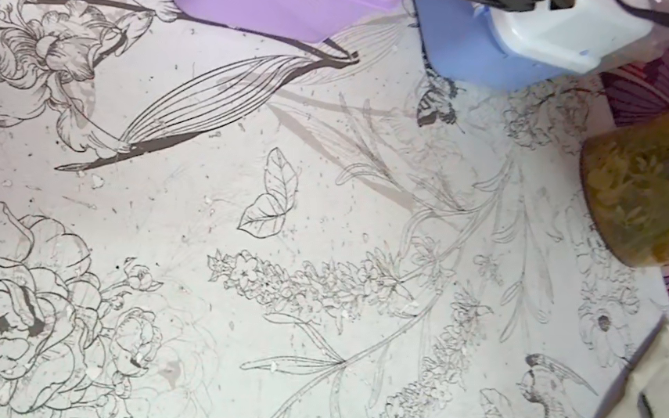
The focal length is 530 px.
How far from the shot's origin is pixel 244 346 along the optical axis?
31.7 centimetres

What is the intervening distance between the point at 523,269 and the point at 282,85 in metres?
0.293

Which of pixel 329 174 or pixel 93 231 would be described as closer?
pixel 93 231

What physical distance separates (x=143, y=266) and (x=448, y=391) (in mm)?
260

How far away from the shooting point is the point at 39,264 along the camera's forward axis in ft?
0.787

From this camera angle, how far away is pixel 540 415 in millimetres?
514

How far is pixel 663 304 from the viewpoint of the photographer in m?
0.740

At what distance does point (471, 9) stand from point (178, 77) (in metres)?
0.273

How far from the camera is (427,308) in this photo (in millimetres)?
441

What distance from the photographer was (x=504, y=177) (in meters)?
0.561

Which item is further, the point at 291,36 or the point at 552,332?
the point at 552,332

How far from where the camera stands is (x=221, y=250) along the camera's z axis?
1.045 ft

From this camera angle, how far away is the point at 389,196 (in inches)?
17.24

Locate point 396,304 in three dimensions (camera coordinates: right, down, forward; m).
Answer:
(0.039, 0.064, 0.417)

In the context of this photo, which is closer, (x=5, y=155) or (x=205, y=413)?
(x=5, y=155)

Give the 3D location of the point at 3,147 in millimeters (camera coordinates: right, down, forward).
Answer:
(-168, -29, 237)

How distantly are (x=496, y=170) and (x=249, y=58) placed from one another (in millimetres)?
288

